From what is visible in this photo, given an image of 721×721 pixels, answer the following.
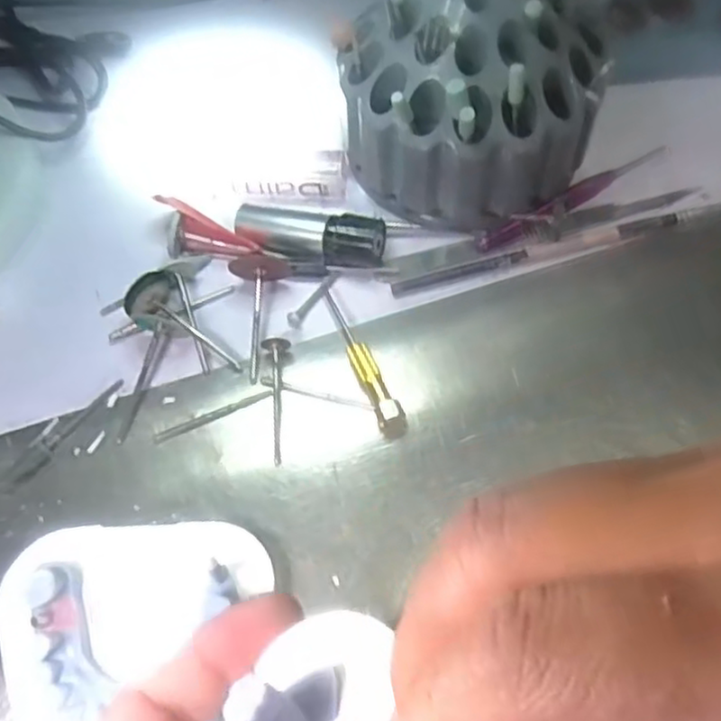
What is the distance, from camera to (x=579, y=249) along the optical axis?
0.934 ft

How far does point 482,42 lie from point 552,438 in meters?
0.14

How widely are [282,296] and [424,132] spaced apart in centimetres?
8.3

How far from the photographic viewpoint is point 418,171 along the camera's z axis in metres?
0.27

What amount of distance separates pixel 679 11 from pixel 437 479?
26.2 cm

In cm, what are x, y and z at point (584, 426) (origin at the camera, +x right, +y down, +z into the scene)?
(7.7, 2.3, 24.7)

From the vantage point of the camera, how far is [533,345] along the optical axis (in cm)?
26.3

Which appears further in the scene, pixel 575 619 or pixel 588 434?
pixel 588 434

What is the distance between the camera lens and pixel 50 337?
277 millimetres

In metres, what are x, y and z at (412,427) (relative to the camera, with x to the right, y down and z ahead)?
(0.018, 0.024, 0.251)

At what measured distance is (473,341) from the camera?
26.7 centimetres

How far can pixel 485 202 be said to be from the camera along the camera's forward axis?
0.28m

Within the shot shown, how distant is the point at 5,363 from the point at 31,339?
1.3 cm

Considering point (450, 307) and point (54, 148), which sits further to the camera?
point (54, 148)

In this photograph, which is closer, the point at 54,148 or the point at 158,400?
the point at 158,400

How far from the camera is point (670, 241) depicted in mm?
286

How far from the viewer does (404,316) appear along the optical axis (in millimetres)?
275

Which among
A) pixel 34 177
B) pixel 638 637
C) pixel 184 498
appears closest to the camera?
pixel 638 637

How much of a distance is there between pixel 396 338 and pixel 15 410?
0.469 ft

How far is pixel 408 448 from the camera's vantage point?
247mm

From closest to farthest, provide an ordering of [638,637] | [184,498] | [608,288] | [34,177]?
1. [638,637]
2. [184,498]
3. [608,288]
4. [34,177]

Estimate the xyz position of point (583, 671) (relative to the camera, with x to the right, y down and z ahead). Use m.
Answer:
(0.028, 0.039, 0.090)

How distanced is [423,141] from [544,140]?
4.4 cm
